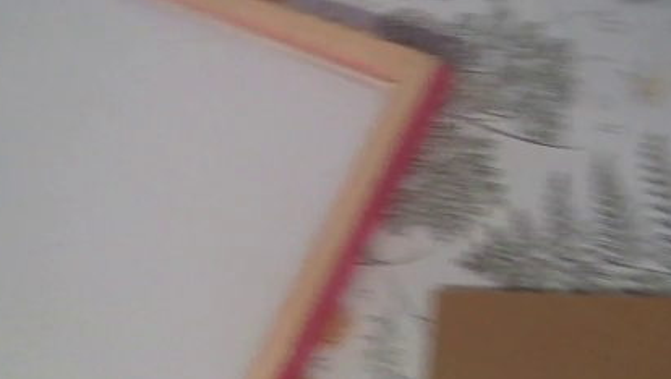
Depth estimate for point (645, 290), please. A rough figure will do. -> Along the camera's viewing axis, point (645, 290) is 24 cm out.
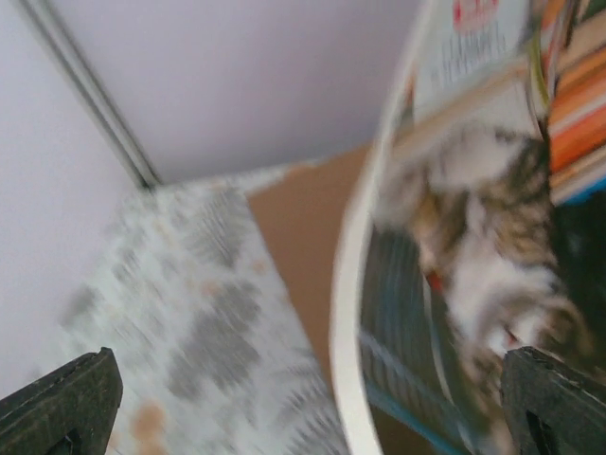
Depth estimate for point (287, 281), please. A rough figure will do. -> Along the camera's viewing axis, point (287, 281) is 42 cm out.
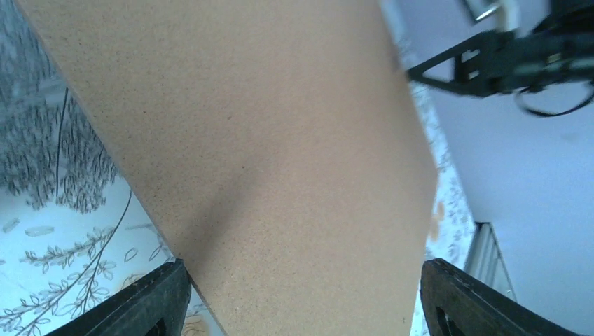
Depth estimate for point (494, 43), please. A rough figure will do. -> Along the camera's viewing axis, point (494, 43) is 30 cm out.
